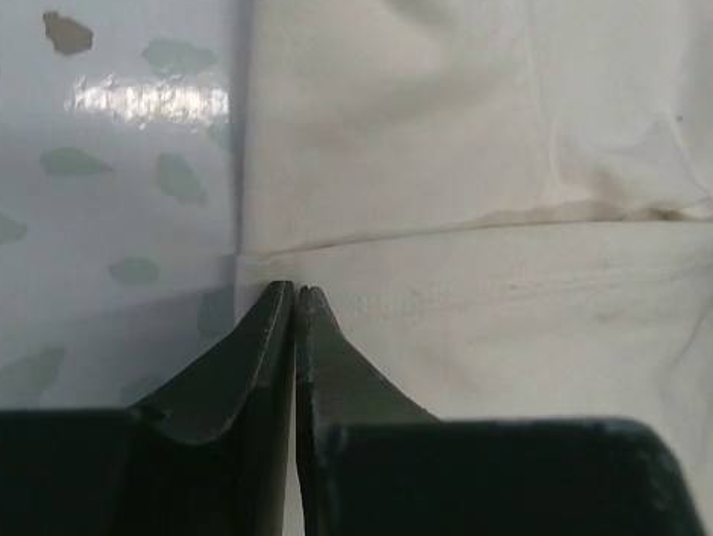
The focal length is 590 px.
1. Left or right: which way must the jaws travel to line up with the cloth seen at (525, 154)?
Right
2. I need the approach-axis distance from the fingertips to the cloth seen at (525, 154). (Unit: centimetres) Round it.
About 5 centimetres
